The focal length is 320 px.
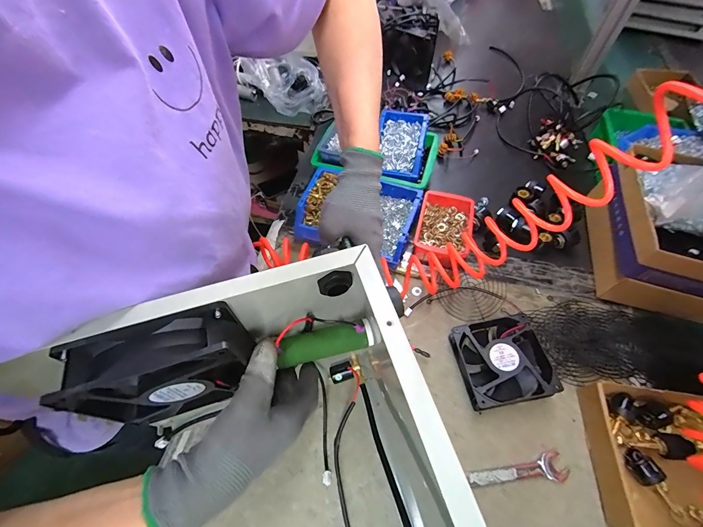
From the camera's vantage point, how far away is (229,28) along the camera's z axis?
0.255 metres

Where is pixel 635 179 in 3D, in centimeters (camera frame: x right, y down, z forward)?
(47.2, -13.9, 52.8)

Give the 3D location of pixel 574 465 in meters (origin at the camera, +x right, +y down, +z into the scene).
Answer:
(0.305, 0.276, 0.434)

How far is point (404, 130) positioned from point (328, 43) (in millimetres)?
391

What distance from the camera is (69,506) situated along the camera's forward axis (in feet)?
0.721

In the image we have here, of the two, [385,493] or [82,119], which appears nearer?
[82,119]

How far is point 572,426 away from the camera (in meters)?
0.459

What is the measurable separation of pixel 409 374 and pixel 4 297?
0.706 ft

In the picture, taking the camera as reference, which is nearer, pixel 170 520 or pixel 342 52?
pixel 170 520

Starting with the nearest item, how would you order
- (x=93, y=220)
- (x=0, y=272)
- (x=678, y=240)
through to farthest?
(x=0, y=272) < (x=93, y=220) < (x=678, y=240)

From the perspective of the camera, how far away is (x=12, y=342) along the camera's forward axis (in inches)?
6.73

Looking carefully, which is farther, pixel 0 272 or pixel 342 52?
pixel 342 52

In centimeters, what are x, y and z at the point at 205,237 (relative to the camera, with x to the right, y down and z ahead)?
(-11.8, -2.1, 25.6)

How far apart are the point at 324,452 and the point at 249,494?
108 mm

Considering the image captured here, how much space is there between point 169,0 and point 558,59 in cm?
130.3

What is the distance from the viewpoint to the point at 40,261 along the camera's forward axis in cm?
16.4

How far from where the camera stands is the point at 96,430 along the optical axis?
1.144ft

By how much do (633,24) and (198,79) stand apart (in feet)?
5.180

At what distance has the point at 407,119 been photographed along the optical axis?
69.0 cm

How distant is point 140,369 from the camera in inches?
8.49

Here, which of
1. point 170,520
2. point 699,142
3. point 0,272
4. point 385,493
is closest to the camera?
point 0,272

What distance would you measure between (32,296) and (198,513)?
0.554 ft

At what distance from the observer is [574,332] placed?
519 mm
